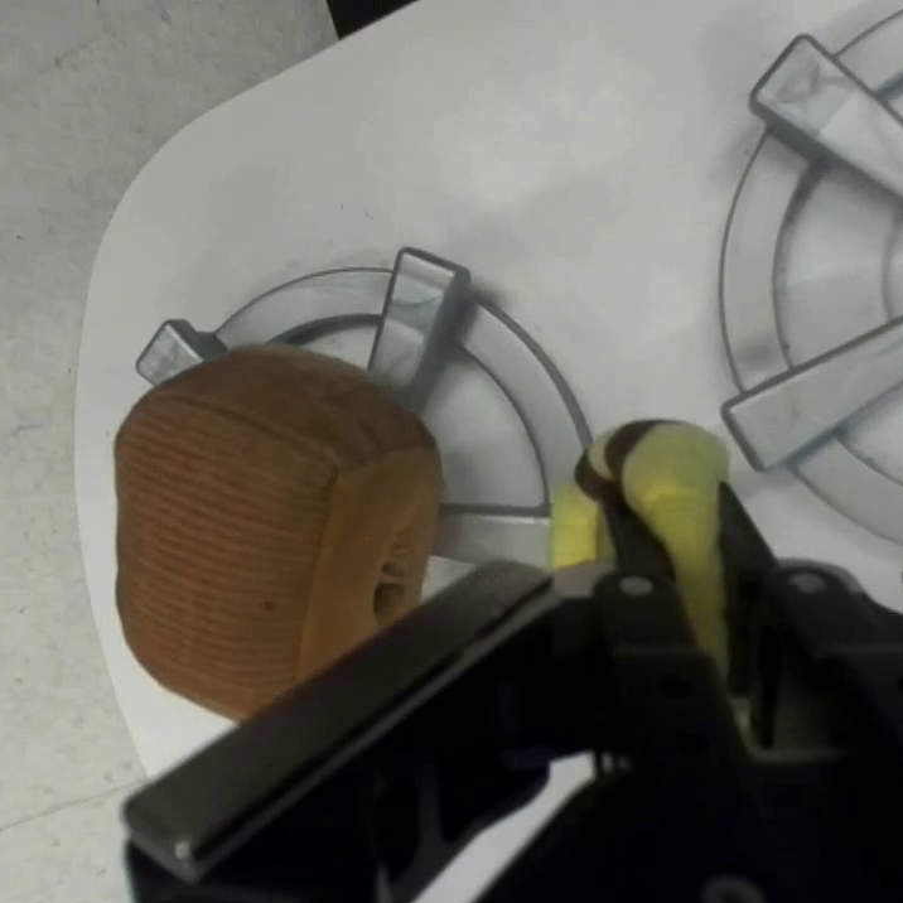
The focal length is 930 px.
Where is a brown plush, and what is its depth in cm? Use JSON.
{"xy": [274, 529], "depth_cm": 17.6}
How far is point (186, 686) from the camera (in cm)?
19.0
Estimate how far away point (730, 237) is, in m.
0.221
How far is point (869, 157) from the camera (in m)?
0.197
